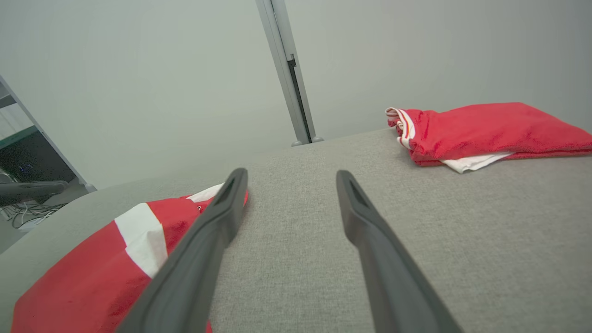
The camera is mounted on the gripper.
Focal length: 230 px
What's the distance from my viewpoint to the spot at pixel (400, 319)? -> Close to 2.0 in.
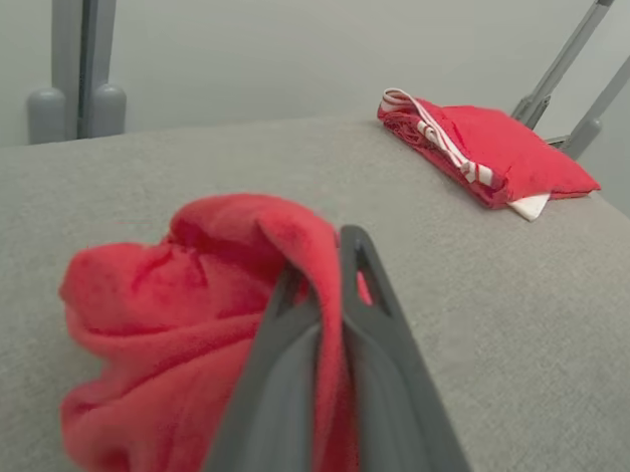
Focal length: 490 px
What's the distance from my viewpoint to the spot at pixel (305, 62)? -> Close to 29.6 in.
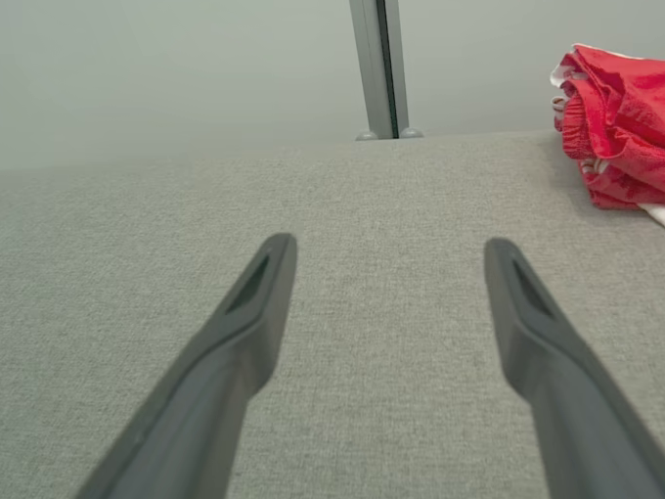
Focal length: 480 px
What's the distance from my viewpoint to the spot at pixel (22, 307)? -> Close to 13.2 in.
